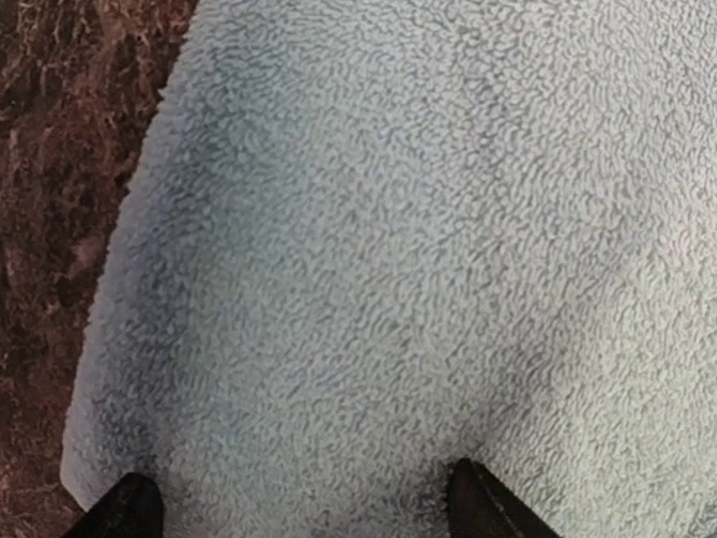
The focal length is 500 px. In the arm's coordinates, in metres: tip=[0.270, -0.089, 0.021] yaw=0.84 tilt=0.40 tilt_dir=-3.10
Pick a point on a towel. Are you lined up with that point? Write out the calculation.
Towel: at (447, 208)
Going straight down, the gripper lands at: (310, 487)
Error right in the picture: about 0.024 m
Error up in the picture: about 0.057 m
Picture right, in the arm's axes = (cos(yaw), sin(yaw)) = (cos(0.84), sin(0.84)) = (0.667, 0.745)
Picture up, in the arm's axes = (-sin(yaw), cos(yaw)) = (-0.745, 0.667)
Move = error right * picture right + error up * picture up = 0.024 * (0.667, 0.745) + 0.057 * (-0.745, 0.667) = (-0.026, 0.056) m
Target = tip + move = (0.270, -0.089) + (-0.026, 0.056) = (0.244, -0.033) m
Length of the move = sqrt((-0.026)^2 + 0.056^2) = 0.062 m
Lined up (within 0.02 m)? 0.062 >= 0.02, so no
